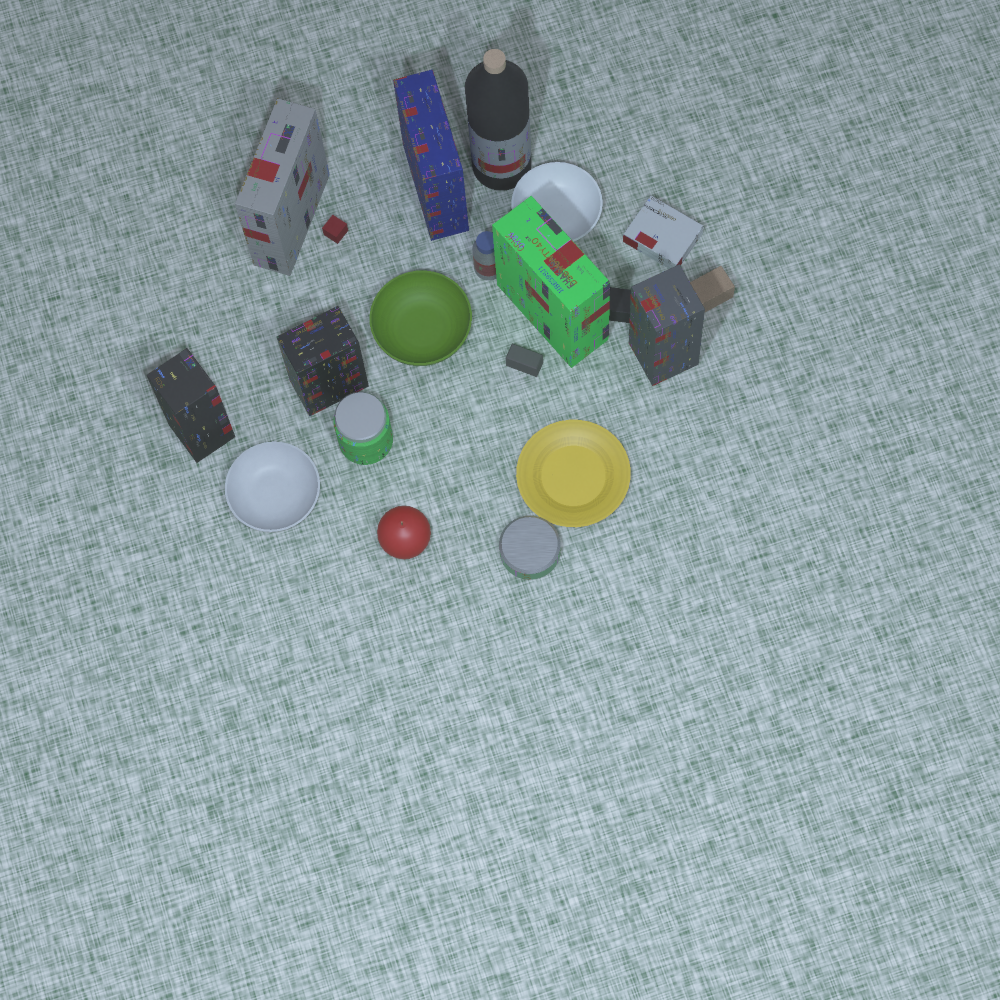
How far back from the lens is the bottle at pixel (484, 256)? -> 3.48 meters
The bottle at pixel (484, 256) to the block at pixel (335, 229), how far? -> 0.23 meters
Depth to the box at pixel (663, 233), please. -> 3.52 meters
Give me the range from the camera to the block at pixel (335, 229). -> 3.55 meters
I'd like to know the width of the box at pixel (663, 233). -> 0.09 meters
